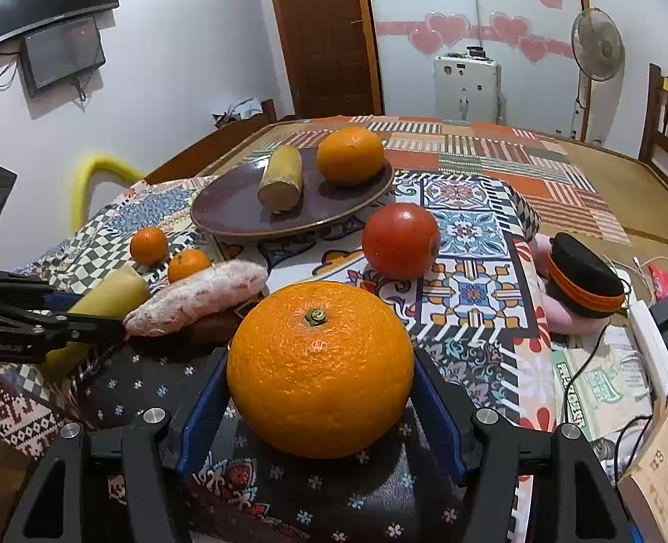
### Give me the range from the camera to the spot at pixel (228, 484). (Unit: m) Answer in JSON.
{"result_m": 0.105}

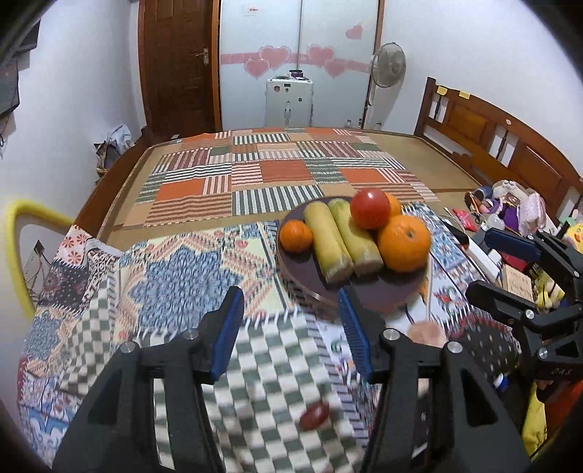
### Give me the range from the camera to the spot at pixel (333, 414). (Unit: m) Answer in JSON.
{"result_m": 0.144}

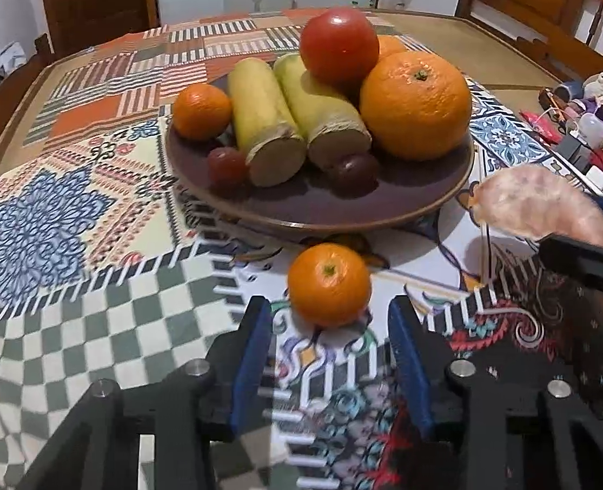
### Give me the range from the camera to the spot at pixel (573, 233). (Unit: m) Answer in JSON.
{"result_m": 0.115}

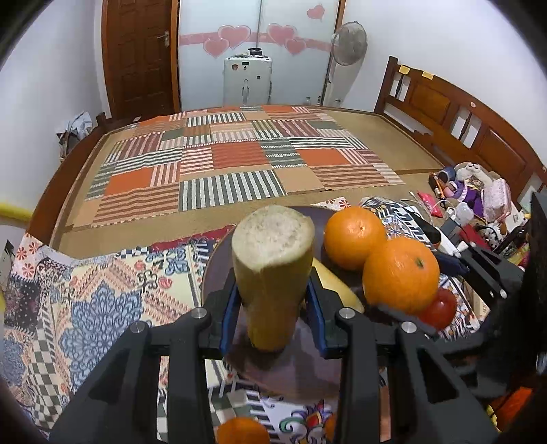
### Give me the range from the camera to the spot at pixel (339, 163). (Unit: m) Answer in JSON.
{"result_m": 0.727}

